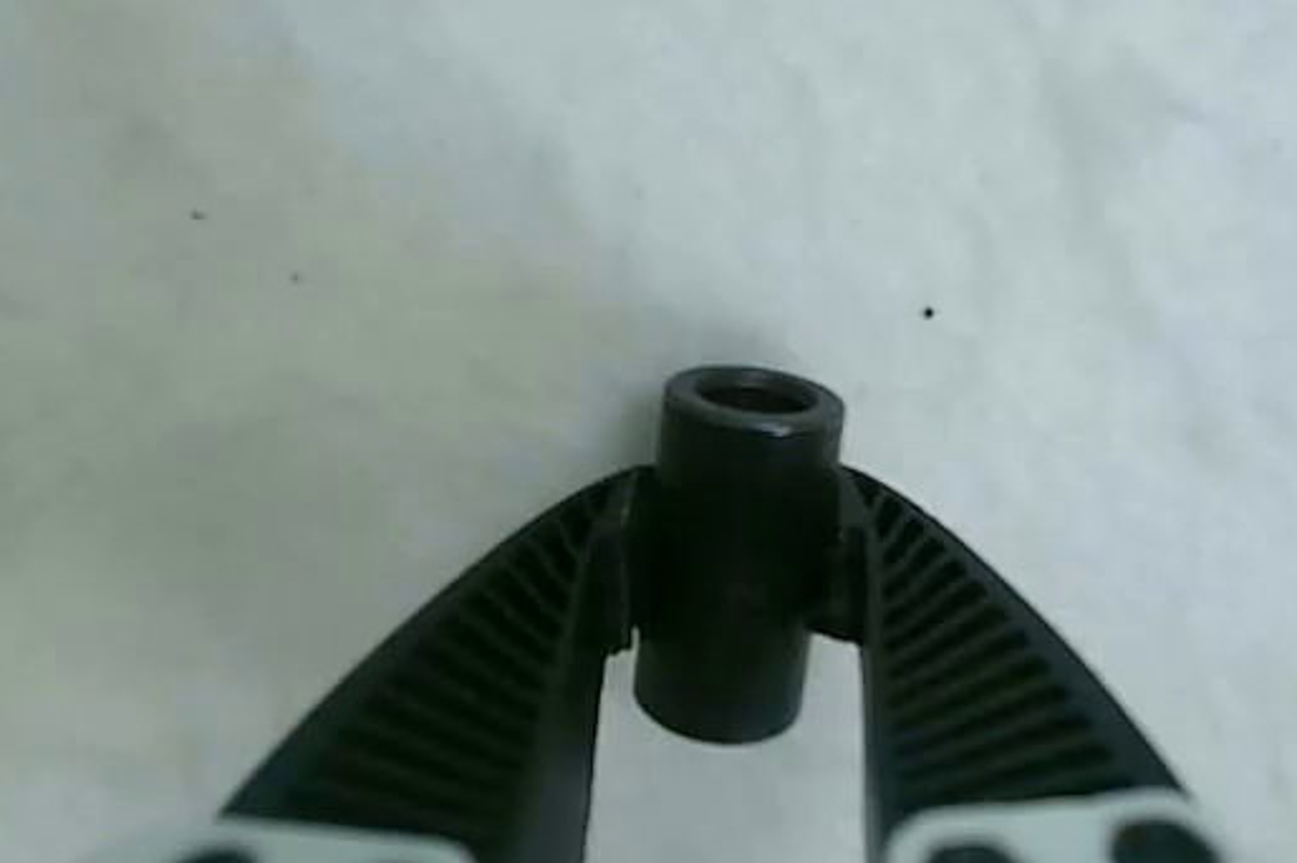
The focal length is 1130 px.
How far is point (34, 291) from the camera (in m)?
0.116
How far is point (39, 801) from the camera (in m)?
0.132
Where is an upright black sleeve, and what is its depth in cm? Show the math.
Pixel: (748, 543)
Edges: (726, 744), (767, 370)
Apparent size = √((767 − 726)² + (744 − 370)²) = 376 px
Real size ≈ 3.8 cm
Depth = focal length × real size / apparent size = 1130 × 3.8 / 376 = 11.4 cm
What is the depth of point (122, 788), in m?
0.132
